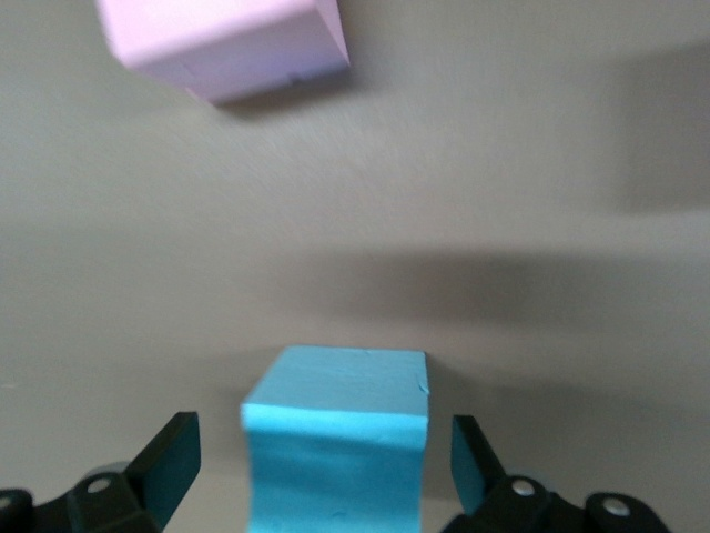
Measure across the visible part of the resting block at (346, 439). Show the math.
Actual span ≈ 6.2 cm
Edge pixels: (247, 439), (425, 439)
Apparent span = 425 - 247 = 178 px
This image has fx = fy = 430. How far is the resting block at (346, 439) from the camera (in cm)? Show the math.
Depth = focal length * actual span / apparent span = 430 * 6.2 / 178 = 15.0 cm
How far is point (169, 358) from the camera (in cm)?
22.1
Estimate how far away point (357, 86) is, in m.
0.189
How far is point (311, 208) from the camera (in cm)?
20.0
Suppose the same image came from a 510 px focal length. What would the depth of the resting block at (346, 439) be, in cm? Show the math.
Depth = focal length * actual span / apparent span = 510 * 6.2 / 178 = 17.8 cm
